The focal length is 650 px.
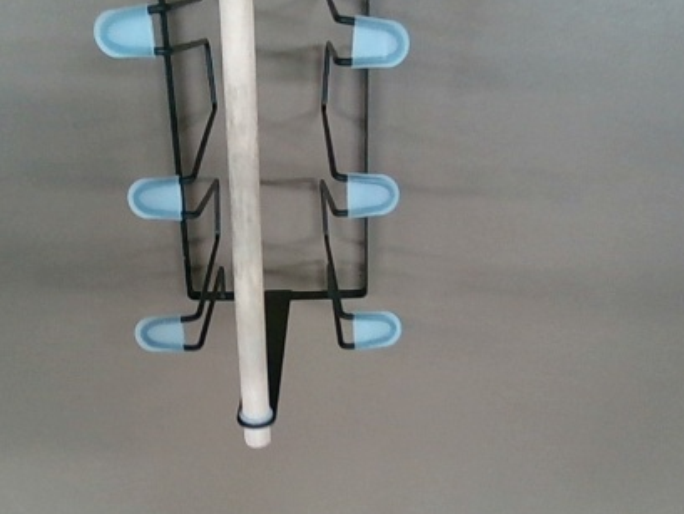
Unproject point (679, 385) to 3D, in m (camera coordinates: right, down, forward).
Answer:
(0.268, 0.103, 0.519)

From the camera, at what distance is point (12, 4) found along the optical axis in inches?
16.07

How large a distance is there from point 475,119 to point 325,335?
7.46 inches

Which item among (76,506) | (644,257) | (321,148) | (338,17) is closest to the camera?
(338,17)

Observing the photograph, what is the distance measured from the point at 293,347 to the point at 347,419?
0.078m

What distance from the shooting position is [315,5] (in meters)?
0.416

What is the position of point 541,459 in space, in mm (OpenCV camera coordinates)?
(166, 170, 538)

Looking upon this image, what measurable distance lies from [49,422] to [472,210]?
375 millimetres

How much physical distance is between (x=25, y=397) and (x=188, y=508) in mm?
165

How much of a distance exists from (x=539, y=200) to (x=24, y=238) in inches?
14.53

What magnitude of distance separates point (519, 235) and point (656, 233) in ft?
0.324

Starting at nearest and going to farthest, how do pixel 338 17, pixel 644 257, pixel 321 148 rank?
pixel 338 17, pixel 321 148, pixel 644 257

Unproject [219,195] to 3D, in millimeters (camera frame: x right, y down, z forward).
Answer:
(-86, -43, 453)

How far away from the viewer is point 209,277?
467 millimetres

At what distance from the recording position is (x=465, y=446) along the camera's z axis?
20.90 inches

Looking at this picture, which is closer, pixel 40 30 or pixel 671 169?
pixel 40 30

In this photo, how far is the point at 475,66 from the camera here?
432 millimetres

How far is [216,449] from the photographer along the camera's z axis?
525 mm

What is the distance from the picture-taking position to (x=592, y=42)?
0.430 m

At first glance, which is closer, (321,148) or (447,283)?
(321,148)

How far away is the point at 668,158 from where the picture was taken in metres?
0.457

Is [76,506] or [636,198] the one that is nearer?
[636,198]

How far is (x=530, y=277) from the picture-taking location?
0.483 m
